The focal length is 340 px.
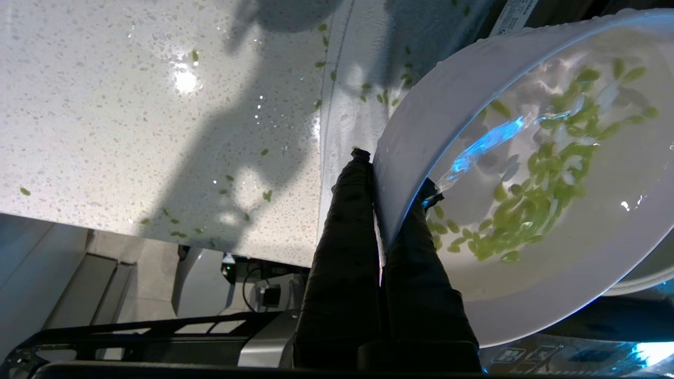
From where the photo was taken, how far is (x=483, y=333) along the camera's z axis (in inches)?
6.28

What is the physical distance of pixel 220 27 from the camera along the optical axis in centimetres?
27.8

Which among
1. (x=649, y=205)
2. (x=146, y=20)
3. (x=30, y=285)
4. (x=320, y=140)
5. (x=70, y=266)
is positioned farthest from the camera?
(x=70, y=266)

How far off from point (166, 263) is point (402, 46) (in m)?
1.339

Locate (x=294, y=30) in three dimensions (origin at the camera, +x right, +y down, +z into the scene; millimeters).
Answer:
(-37, -140, 294)

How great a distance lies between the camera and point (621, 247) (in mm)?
148

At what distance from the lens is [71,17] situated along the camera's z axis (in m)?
0.248

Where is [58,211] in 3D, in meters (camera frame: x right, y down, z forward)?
(-0.254, 0.016, 0.312)

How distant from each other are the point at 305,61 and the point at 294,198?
14.1 centimetres

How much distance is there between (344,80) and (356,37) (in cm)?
4.0

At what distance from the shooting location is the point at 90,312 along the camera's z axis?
1.086 metres

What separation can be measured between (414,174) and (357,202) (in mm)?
20

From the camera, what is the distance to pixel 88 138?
0.948 feet

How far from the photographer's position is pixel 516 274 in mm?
164

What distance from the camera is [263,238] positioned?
38.8cm

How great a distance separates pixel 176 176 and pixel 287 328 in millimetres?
246

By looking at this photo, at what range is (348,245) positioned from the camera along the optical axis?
92 mm

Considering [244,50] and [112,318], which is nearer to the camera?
[244,50]

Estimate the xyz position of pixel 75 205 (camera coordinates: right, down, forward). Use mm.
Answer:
(-240, 10, 313)

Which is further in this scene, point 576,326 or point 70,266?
point 70,266

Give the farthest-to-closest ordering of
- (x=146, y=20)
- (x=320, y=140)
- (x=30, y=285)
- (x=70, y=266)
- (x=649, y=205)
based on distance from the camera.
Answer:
1. (x=70, y=266)
2. (x=30, y=285)
3. (x=320, y=140)
4. (x=146, y=20)
5. (x=649, y=205)

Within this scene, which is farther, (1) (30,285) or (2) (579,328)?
(1) (30,285)

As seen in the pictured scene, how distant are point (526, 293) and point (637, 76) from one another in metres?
0.101
